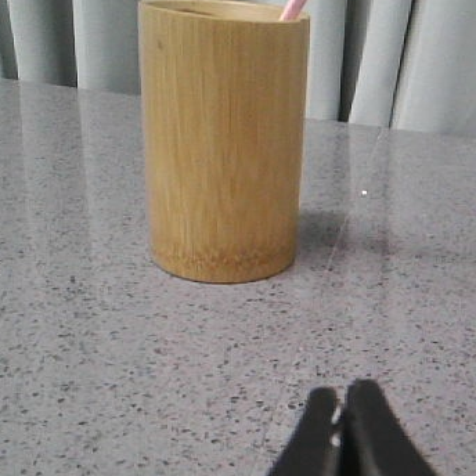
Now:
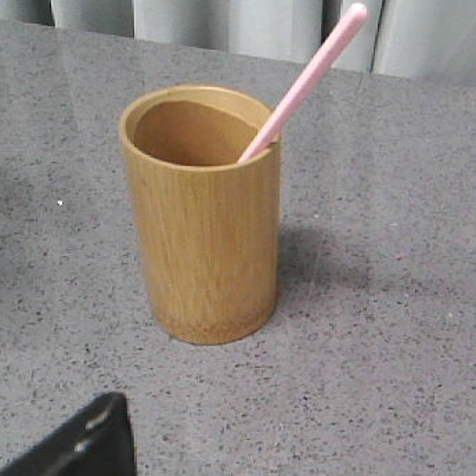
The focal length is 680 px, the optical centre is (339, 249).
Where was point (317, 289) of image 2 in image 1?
[341, 252]
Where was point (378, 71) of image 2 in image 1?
[397, 126]
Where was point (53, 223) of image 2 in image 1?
[51, 195]
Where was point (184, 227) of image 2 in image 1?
[200, 98]
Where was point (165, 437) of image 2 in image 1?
[157, 350]
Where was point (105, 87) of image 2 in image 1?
[122, 120]
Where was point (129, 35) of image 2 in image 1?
hidden
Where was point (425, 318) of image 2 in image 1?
[466, 279]
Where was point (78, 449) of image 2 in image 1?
on the gripper
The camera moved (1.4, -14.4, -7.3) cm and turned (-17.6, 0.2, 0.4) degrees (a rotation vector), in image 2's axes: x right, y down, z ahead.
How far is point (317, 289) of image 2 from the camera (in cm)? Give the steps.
In image 1: (341, 252)
Lens distortion: small
Corrected for the turn = (341, 252) rotated by (17.6, -0.2, -0.4) degrees = (338, 37)
Disparity in y = 37 - 289 = -252 px
Pixels from centre = 37 - 249 = -212 px
Depth = (focal length * move down - pixels from centre * move ahead) / disparity = (680 * (-14.4) - (-212) * (-7.3)) / (-252) = (-9792 - 1547.6) / (-252) = -11339.6 / (-252) = 45.0 cm
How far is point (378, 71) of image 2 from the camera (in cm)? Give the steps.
In image 1: (397, 126)
Lens distortion: small
Corrected for the turn = (397, 126) rotated by (17.6, -0.2, -0.4) degrees = (399, -111)
Disparity in y = -111 - 71 = -182 px
Pixels from centre = -111 - 249 = -360 px
Depth = (focal length * move down - pixels from centre * move ahead) / disparity = (680 * (-14.4) - (-360) * (-7.3)) / (-182) = (-9792 - 2628) / (-182) = -12420 / (-182) = 68.2 cm
